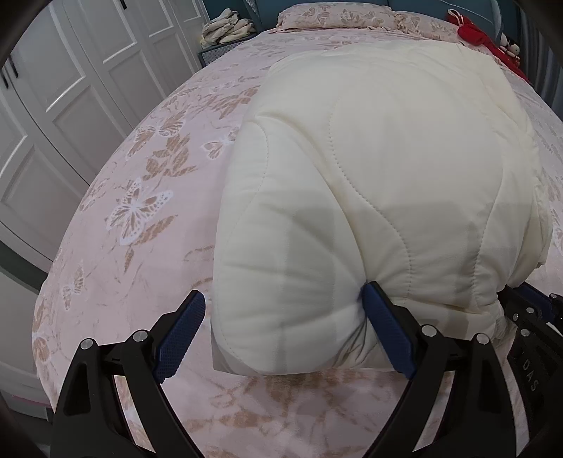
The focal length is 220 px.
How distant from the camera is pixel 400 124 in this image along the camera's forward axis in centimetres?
8.4

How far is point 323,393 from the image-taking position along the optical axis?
109 millimetres

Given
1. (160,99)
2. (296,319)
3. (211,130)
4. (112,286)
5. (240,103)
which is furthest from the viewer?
(160,99)

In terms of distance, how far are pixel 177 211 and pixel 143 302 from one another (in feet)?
0.340

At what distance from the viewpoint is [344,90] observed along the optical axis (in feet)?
0.327

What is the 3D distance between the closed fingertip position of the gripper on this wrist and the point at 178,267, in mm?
106

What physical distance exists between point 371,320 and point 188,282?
0.479ft

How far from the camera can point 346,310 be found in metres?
0.099

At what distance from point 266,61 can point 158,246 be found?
0.550 meters

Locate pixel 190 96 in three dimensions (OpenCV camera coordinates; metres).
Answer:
(-0.217, -0.313, 0.412)

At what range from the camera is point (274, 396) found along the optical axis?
0.370 ft

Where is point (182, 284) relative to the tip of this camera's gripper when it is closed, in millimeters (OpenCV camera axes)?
(-85, 14, 40)

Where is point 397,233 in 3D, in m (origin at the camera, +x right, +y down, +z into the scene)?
(0.053, 0.002, 0.090)

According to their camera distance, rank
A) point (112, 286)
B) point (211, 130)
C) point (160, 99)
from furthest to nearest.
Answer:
1. point (160, 99)
2. point (211, 130)
3. point (112, 286)

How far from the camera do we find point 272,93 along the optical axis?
0.119 meters

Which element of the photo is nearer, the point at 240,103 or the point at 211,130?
the point at 211,130

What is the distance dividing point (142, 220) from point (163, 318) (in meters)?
0.189

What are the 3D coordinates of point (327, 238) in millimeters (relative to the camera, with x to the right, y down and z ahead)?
(20, 4, 96)

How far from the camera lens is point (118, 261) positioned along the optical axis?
19.7 centimetres

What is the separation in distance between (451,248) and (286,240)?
0.077 meters

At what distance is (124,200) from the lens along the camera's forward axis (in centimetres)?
25.4

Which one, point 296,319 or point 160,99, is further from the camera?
point 160,99

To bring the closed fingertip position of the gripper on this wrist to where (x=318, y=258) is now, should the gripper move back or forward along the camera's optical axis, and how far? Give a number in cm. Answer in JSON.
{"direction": "back", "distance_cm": 3.6}

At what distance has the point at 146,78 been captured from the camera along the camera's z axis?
85.4 centimetres

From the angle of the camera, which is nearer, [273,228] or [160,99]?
[273,228]

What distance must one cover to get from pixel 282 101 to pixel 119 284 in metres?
0.230

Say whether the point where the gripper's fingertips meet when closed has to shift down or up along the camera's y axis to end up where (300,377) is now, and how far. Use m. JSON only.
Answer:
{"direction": "down", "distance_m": 0.063}
